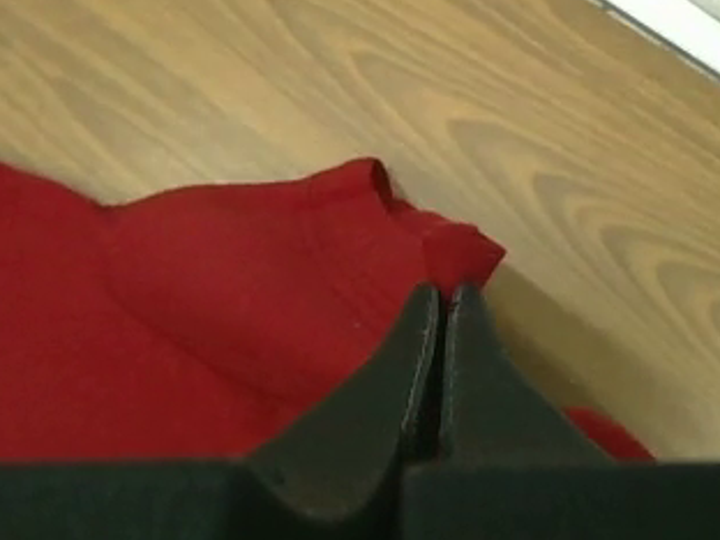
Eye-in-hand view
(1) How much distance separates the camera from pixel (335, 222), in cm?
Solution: 30.5 cm.
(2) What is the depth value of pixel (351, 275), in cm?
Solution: 29.8 cm.
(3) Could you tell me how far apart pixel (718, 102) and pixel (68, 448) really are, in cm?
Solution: 24.6 cm.
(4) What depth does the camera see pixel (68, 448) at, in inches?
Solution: 12.7 in.
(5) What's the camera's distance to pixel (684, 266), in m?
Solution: 0.280 m.
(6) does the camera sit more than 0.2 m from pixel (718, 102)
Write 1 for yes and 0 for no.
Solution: 1
